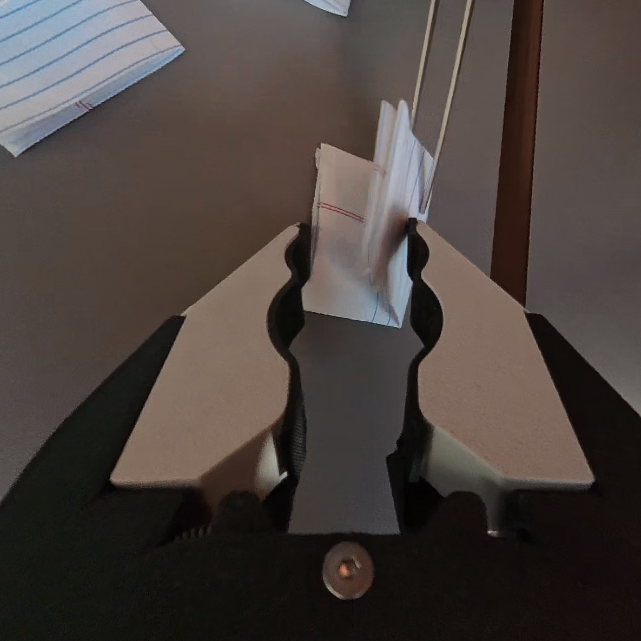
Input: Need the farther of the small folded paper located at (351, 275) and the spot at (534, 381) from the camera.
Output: small folded paper located at (351, 275)
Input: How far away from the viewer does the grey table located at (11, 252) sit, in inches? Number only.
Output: 5.0
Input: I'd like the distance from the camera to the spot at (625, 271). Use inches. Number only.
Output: 8.3
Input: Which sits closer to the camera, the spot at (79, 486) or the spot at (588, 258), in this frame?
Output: spot at (79, 486)
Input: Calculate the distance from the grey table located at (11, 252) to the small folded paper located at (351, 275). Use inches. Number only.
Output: 4.0
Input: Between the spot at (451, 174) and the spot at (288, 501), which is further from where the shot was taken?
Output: spot at (451, 174)
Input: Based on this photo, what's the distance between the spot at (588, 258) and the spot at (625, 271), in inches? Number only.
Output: 1.1
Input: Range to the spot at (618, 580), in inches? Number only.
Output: 2.1
